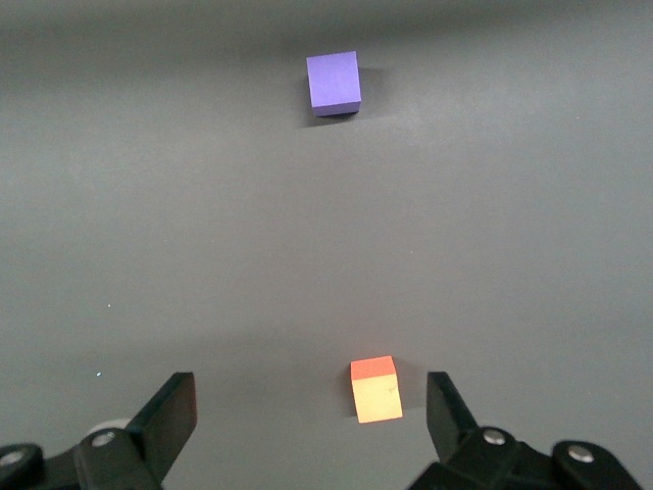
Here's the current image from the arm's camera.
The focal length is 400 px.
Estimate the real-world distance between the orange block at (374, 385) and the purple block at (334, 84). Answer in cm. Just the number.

39.2

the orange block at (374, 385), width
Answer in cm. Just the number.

5.9

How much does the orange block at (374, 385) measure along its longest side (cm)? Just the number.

8.4

